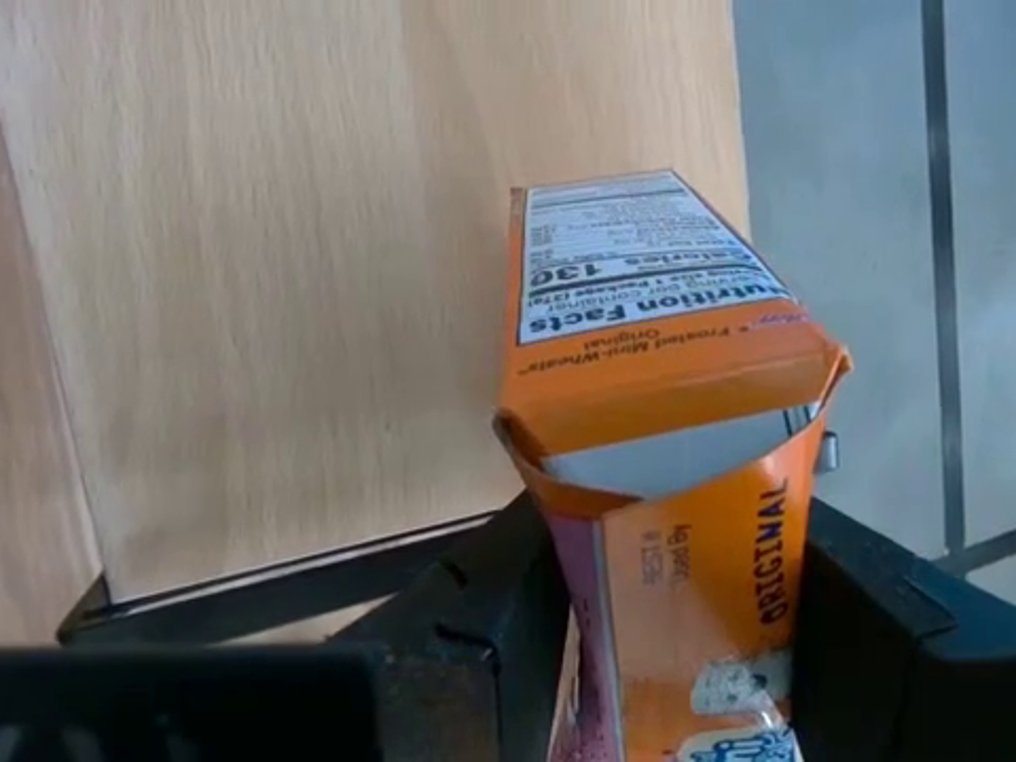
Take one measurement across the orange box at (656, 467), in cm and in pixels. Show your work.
Real size ~ 3.1 cm
Edges: (510, 456), (812, 479)
Apparent size = sqrt((812 - 510)**2 + (479 - 456)**2) = 303 px
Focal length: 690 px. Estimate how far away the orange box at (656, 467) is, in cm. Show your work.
Distance from the camera = focal length * real size / apparent size = 690 * 3.1 / 303 = 7.1 cm
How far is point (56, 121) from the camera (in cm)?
15.1
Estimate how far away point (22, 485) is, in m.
0.272
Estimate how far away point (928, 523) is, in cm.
175.5
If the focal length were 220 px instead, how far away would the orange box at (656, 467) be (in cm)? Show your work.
Distance from the camera = focal length * real size / apparent size = 220 * 3.1 / 303 = 2.3 cm
